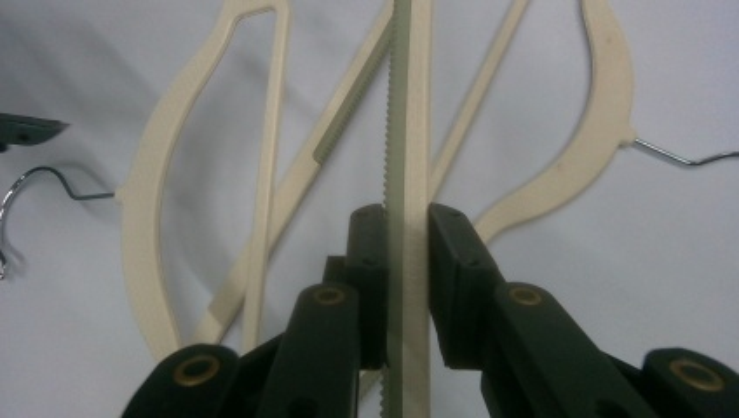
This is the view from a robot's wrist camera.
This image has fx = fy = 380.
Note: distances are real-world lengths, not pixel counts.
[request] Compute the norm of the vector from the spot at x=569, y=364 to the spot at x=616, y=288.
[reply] Approx. 13.7 cm.
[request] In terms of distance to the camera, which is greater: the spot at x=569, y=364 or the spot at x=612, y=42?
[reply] The spot at x=612, y=42.
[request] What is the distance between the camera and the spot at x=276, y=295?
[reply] Approx. 16.9 cm.
